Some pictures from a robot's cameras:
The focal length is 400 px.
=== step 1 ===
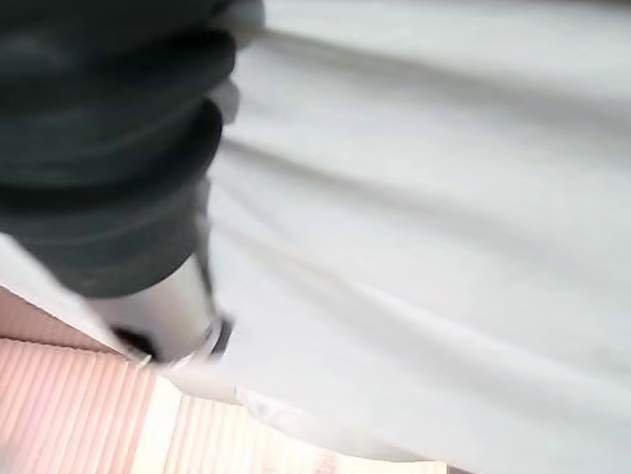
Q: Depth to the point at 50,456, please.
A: 1.32 metres.
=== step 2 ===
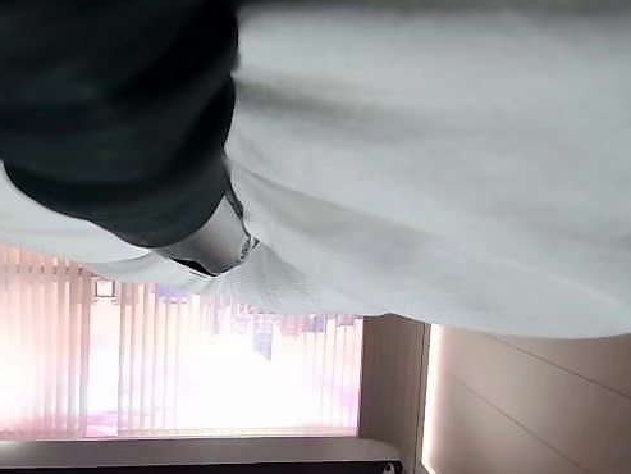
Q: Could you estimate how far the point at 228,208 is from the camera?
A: 0.12 metres.
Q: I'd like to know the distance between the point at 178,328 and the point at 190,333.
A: 0.05 metres.
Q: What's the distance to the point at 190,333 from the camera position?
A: 1.60 metres.
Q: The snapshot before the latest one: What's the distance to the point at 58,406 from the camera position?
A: 1.40 metres.
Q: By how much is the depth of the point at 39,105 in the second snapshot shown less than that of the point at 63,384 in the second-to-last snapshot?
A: 1.38 metres.
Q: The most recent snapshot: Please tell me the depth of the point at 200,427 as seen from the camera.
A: 1.61 metres.
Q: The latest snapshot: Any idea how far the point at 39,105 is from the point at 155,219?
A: 0.04 metres.
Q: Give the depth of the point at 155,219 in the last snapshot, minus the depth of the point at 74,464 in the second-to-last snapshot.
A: -1.22 metres.
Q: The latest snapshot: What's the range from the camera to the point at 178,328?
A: 1.58 metres.
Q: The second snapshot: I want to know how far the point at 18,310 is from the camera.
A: 1.44 metres.
